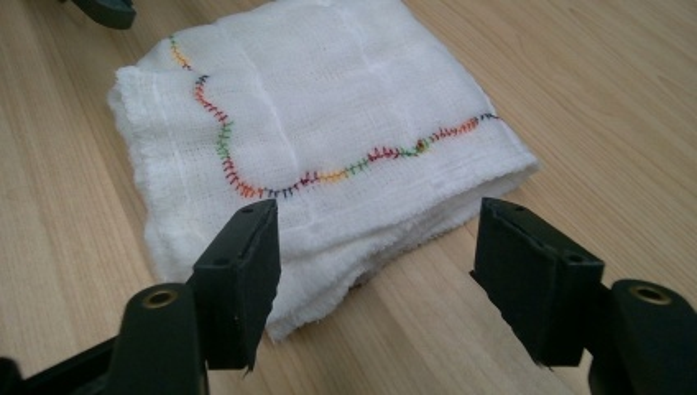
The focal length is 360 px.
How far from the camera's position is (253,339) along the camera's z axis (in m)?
0.072

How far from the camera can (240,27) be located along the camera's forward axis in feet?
0.523

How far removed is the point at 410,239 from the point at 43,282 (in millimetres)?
133

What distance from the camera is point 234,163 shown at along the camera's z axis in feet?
0.434

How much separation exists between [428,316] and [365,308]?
24mm

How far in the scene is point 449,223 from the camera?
0.151 metres

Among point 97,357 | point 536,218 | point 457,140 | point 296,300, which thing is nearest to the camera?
point 97,357

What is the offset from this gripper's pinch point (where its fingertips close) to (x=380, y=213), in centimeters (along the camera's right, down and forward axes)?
(0.3, -0.1, 1.8)

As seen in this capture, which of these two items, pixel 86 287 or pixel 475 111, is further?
pixel 475 111

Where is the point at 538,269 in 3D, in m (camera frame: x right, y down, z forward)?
(0.039, 0.015, 0.072)

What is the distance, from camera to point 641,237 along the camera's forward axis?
6.53 inches

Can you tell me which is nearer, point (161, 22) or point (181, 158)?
point (181, 158)

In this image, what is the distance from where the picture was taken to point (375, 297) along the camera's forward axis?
137mm

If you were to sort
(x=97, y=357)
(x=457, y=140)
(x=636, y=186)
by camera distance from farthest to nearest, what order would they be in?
(x=636, y=186) → (x=457, y=140) → (x=97, y=357)

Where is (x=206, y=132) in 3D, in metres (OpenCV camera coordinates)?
(-0.052, -0.024, 0.132)

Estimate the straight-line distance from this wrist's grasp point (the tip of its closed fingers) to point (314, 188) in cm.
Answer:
3.2

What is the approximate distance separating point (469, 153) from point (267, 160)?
0.265 feet

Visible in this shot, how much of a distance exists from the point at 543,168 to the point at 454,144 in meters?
0.064

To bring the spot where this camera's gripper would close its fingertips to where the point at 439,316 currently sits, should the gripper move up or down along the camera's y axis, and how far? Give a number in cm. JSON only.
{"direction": "down", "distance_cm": 3.9}

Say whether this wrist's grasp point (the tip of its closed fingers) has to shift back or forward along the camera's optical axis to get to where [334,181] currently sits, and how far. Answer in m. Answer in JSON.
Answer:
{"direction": "forward", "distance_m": 0.023}

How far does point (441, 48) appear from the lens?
0.168 metres

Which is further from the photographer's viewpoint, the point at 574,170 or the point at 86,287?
the point at 574,170

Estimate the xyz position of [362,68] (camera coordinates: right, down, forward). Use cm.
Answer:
(0.6, -5.5, 15.2)

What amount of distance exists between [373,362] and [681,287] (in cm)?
14.1

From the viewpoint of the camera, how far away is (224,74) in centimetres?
14.7

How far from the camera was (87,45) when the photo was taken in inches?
7.17

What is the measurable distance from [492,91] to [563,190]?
68 mm
